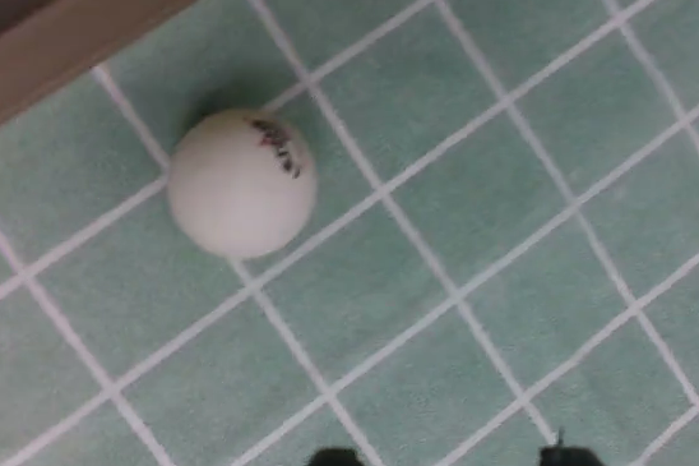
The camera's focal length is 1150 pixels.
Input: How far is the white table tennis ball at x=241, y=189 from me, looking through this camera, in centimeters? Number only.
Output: 28.7
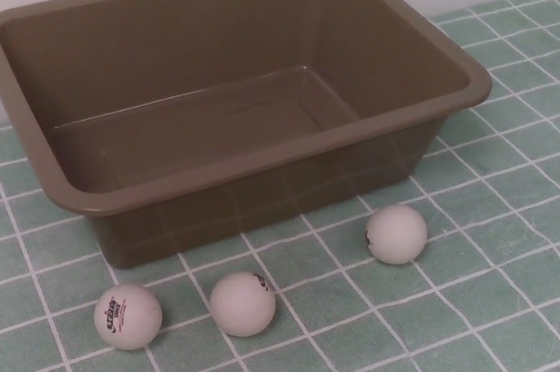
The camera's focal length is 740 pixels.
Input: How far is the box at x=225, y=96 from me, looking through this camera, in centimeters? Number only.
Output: 62.4
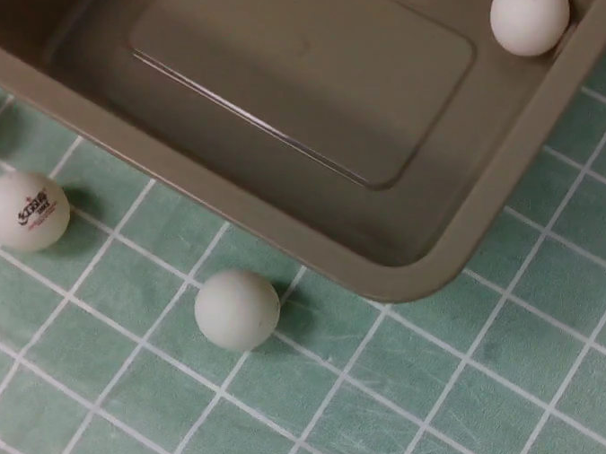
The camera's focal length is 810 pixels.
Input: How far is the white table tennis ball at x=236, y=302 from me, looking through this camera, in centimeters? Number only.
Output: 37.8
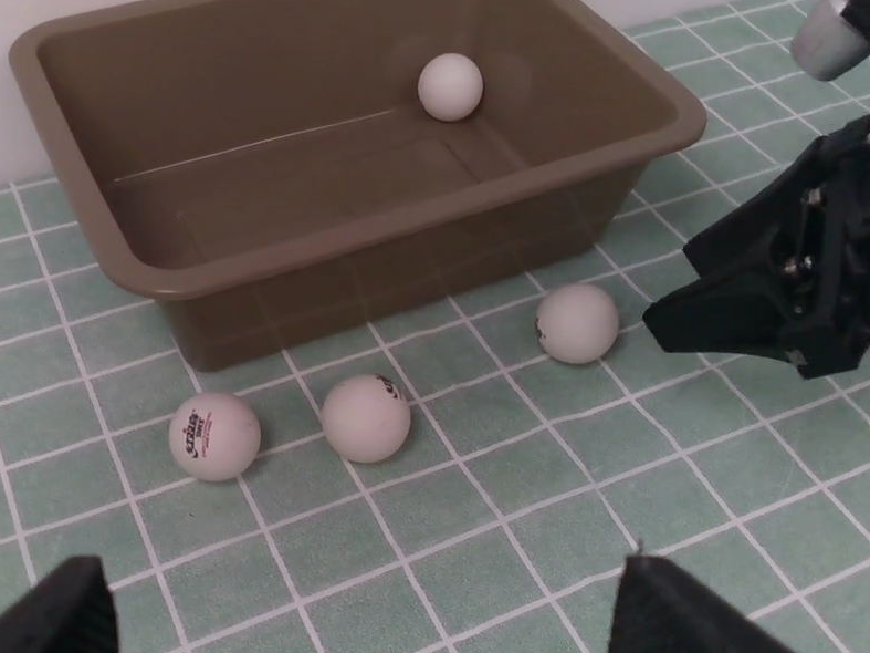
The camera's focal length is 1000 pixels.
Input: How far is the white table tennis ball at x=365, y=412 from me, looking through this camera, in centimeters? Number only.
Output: 42.9
